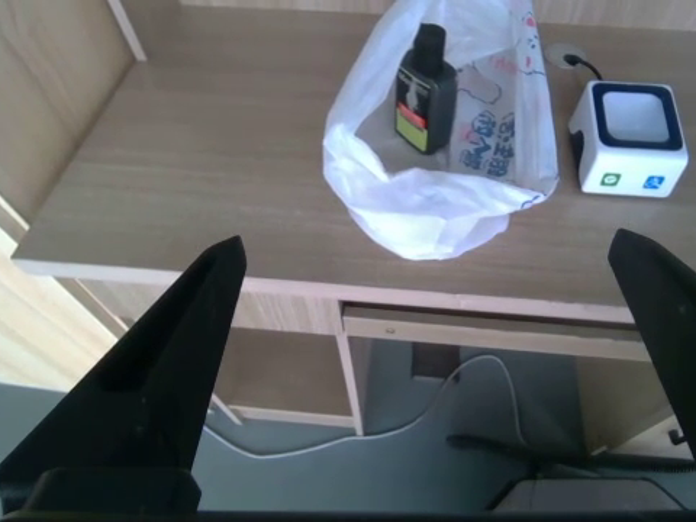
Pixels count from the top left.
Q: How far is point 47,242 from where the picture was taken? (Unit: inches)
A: 19.0
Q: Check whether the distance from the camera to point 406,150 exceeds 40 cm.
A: Yep
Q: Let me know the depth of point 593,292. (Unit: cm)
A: 42.1
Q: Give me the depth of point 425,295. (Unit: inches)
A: 17.0
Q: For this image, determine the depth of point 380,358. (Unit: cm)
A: 111.6
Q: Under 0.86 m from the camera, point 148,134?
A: Yep
